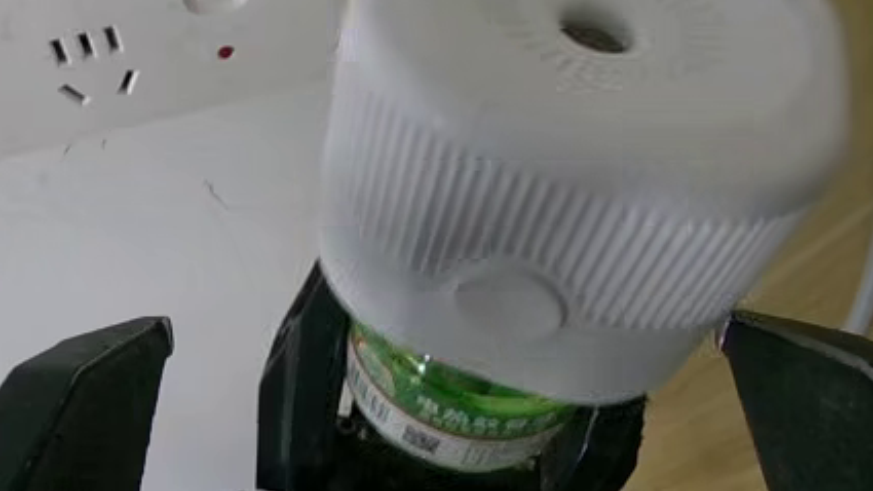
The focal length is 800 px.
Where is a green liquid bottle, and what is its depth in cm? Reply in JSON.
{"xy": [444, 413], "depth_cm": 12.4}
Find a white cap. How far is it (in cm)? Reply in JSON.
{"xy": [590, 109], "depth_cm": 7.3}
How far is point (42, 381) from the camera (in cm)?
7.4
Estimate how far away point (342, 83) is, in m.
0.08
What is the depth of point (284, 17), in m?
0.20
